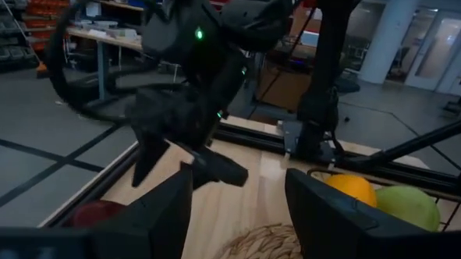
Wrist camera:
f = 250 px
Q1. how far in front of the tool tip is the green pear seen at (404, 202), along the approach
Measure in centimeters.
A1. 12.8

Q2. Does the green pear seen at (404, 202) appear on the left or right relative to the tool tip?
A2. right

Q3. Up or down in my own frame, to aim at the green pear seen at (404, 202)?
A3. down

